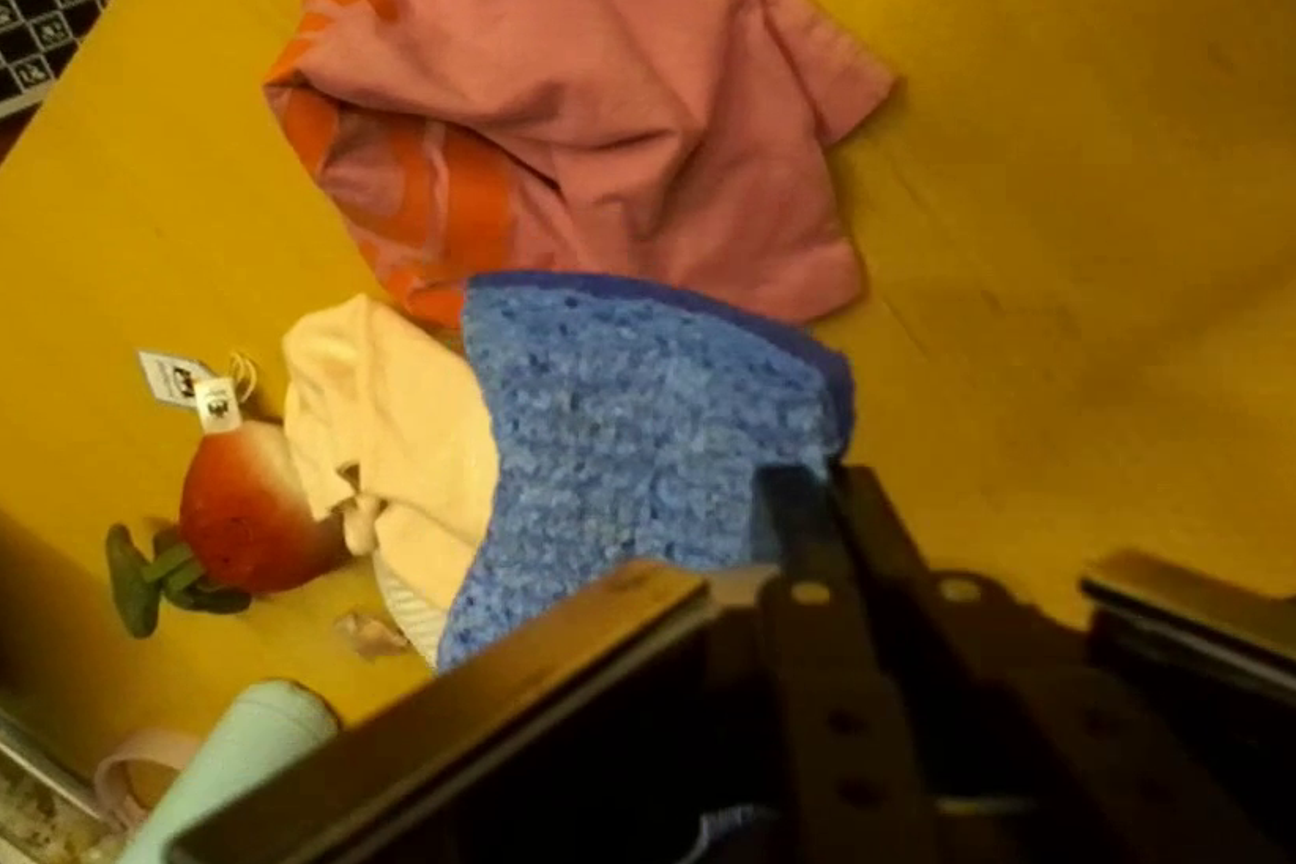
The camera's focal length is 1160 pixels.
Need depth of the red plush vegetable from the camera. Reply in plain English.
It's about 53.8 centimeters away.
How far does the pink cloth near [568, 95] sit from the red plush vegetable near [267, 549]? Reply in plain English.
I get 29.0 centimeters.
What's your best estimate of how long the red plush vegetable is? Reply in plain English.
About 8.4 centimeters.
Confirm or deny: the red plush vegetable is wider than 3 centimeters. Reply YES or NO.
YES
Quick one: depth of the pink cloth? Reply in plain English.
About 34.3 centimeters from the camera.
